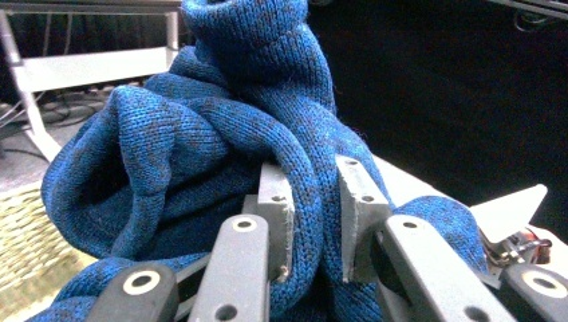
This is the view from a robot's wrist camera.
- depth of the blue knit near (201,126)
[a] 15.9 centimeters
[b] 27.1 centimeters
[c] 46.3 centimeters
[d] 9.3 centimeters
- d
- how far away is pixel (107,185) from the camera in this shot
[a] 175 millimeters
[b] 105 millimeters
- b
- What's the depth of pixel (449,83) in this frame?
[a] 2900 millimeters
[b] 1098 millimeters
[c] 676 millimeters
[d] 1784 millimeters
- b
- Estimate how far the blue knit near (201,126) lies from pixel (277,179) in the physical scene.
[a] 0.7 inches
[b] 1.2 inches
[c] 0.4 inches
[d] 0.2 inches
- b
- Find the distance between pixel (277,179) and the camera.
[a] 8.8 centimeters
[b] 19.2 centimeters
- a
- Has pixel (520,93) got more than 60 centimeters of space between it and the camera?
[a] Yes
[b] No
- a
